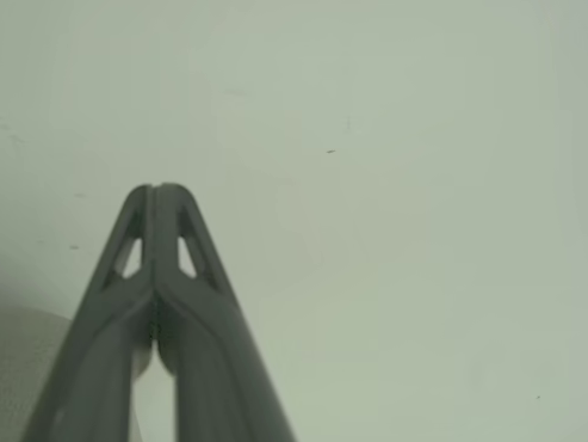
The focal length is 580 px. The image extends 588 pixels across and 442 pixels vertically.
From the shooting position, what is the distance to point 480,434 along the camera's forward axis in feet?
1.998

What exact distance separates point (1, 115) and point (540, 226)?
427mm

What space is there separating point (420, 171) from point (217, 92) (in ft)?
0.523

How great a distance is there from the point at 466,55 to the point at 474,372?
286 millimetres

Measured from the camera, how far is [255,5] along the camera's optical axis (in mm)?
390

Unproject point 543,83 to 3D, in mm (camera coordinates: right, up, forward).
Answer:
(161, 92, 419)

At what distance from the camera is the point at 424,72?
41.5 centimetres

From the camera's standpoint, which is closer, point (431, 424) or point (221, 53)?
point (221, 53)

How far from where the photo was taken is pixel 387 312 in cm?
52.6

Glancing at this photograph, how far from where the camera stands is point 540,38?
40.3cm

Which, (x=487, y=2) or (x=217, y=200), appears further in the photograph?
(x=217, y=200)

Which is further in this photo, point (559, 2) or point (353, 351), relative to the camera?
point (353, 351)

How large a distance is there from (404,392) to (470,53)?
323 millimetres

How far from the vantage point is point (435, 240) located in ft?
1.594

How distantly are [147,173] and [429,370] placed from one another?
30.9 centimetres

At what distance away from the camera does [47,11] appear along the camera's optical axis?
389mm

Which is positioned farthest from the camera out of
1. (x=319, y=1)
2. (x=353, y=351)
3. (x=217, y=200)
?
(x=353, y=351)

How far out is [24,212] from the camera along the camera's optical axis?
483 mm

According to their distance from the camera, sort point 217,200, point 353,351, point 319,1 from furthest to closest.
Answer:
point 353,351, point 217,200, point 319,1

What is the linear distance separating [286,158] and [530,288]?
0.219 m

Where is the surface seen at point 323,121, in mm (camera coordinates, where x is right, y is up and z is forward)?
(21, 73, 434)

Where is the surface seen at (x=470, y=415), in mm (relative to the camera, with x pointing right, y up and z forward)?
(159, -178, 592)

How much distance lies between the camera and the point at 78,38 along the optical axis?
40.0cm
